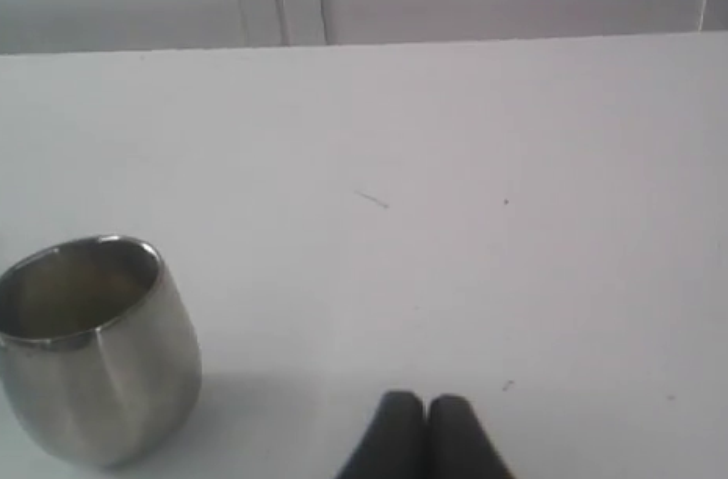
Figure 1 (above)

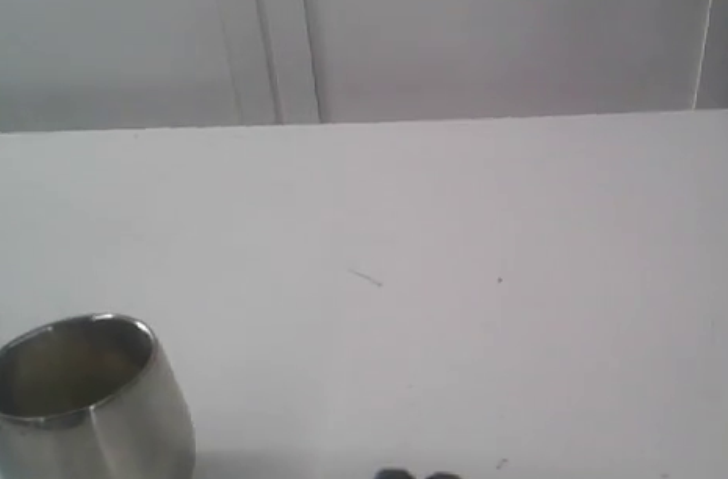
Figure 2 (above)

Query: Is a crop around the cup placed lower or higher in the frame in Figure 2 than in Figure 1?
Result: lower
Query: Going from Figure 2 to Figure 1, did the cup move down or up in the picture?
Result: up
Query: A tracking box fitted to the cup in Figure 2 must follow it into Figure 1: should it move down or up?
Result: up
